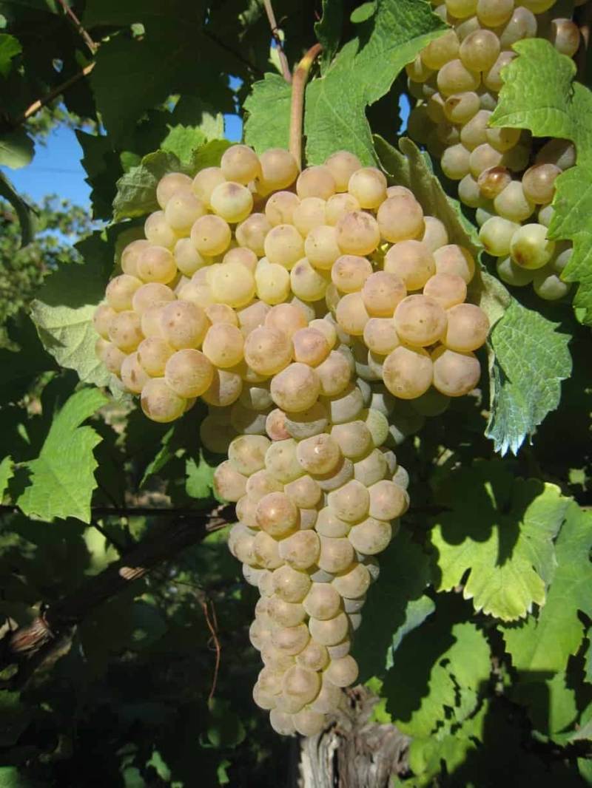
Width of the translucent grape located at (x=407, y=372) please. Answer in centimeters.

1.5 cm.

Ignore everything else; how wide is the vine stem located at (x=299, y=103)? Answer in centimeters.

0.3 cm.

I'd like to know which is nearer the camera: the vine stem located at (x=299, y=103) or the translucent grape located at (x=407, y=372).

The translucent grape.

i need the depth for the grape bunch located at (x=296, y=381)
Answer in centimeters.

25.2 cm.

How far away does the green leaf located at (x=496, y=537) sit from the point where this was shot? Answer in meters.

0.380 m.

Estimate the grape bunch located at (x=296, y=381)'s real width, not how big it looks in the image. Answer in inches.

4.4 in.

